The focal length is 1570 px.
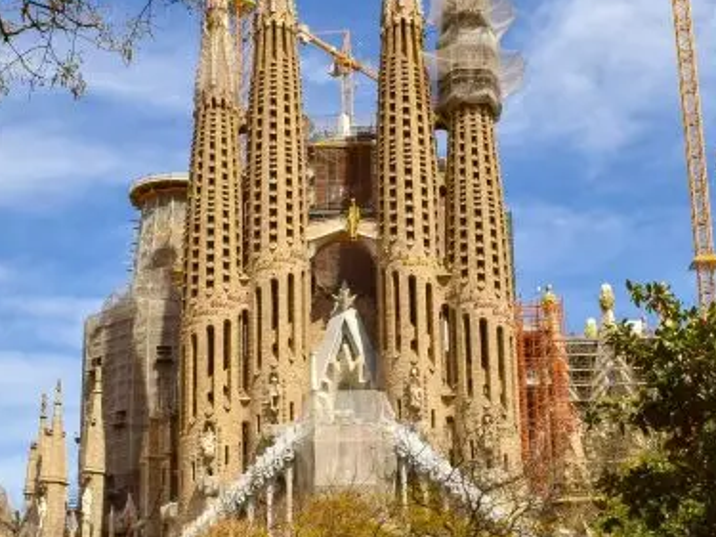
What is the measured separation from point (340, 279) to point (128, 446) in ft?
40.6

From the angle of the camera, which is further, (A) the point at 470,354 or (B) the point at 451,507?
(A) the point at 470,354

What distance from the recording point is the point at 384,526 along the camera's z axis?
38.8 metres

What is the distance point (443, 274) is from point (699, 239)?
17.7 m

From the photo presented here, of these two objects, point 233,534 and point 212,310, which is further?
point 212,310

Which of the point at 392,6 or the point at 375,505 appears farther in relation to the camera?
the point at 392,6

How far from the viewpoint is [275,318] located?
63157 millimetres

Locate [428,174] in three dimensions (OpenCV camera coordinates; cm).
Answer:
(293, -388, 6514)

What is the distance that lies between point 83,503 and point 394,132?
834 inches

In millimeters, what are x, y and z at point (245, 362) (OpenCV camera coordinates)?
(-4577, 3806, 63656)

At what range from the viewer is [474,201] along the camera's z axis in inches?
2569

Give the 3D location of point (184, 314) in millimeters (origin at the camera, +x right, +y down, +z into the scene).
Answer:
(-7181, 1898, 64777)

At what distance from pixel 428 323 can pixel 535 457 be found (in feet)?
22.8

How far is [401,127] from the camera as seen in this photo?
2568 inches

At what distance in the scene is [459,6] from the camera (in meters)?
69.1

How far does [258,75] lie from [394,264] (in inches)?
423

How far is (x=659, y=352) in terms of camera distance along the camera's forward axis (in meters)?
15.3

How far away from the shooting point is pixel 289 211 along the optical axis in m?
65.0

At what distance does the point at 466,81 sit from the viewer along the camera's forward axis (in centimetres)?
6702

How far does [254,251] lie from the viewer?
64825 mm

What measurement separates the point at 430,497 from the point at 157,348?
28046mm
